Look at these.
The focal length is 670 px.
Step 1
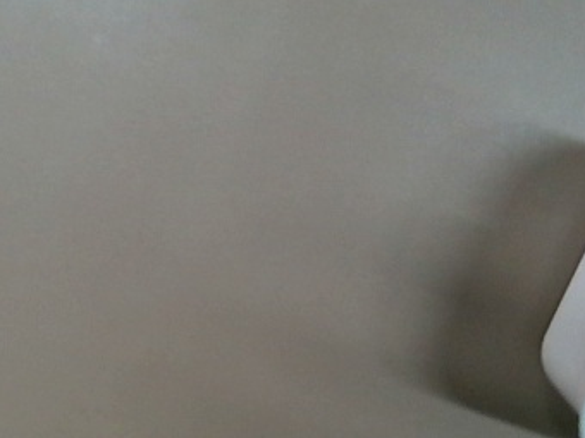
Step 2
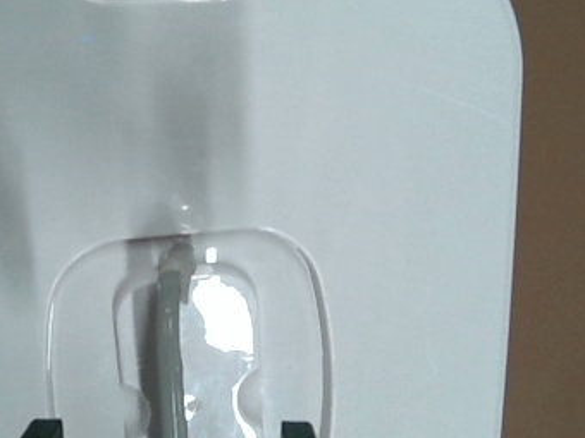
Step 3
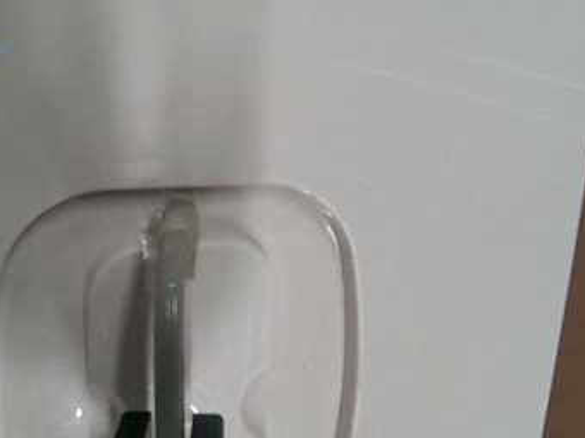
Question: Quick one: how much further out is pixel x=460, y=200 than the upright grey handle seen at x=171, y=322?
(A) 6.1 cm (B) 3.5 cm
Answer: (B) 3.5 cm

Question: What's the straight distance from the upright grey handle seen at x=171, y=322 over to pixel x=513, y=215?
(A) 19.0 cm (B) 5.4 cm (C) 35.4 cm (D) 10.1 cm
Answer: (D) 10.1 cm

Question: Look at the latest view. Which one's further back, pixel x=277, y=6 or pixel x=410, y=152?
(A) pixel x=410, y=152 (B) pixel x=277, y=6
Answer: (A) pixel x=410, y=152

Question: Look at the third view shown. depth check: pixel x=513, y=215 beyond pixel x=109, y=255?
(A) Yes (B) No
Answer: (A) Yes

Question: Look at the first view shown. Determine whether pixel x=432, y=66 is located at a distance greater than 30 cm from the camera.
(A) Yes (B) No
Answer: (A) Yes

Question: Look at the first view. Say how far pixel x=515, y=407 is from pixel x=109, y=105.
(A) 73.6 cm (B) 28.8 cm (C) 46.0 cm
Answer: (C) 46.0 cm

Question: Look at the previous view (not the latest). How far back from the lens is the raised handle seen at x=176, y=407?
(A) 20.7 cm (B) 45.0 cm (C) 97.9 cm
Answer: (A) 20.7 cm

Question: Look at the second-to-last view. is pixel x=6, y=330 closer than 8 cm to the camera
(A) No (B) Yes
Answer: (A) No

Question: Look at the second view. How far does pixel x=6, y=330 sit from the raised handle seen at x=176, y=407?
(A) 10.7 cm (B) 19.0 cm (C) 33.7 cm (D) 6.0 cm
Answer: (D) 6.0 cm

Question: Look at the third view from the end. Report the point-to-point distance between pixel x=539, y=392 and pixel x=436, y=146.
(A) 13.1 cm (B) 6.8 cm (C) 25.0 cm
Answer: (C) 25.0 cm

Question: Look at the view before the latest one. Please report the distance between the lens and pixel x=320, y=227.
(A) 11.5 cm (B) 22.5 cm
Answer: (B) 22.5 cm

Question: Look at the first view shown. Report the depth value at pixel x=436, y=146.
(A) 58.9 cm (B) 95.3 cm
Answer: (A) 58.9 cm

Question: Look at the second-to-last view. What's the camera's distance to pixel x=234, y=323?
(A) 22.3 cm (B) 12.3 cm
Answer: (A) 22.3 cm

